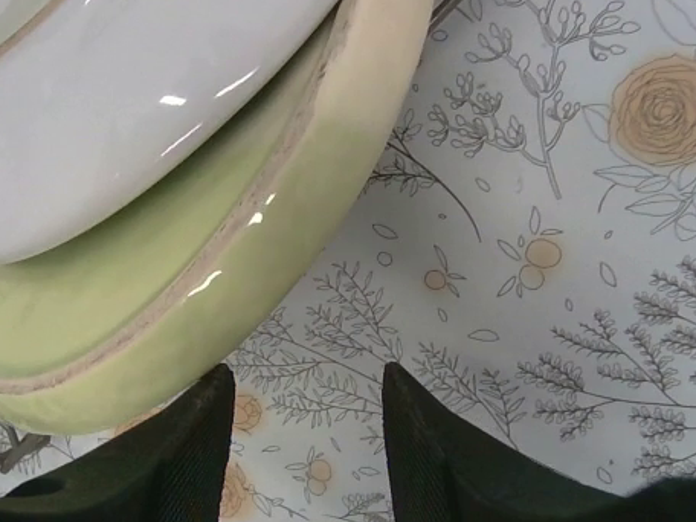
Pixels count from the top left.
Check: the point at (486, 66) nearer than 10 centimetres to camera?
Answer: Nope
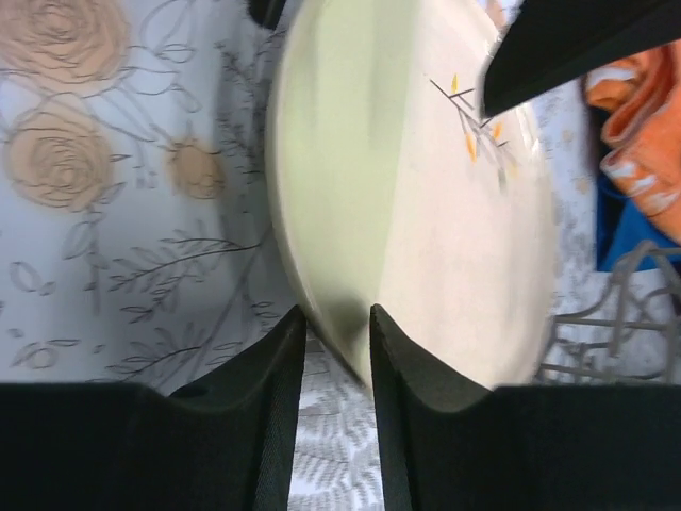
Check: the point at (14, 289) nearer than 26 centimetres to camera?
Answer: Yep
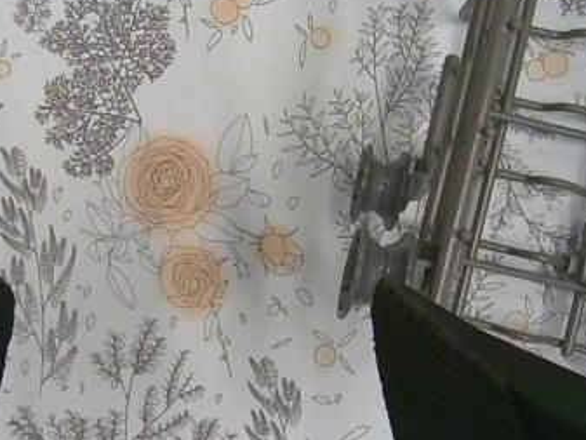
Check: the point at (136, 249) nearer than 18 centimetres to camera?
Answer: Nope
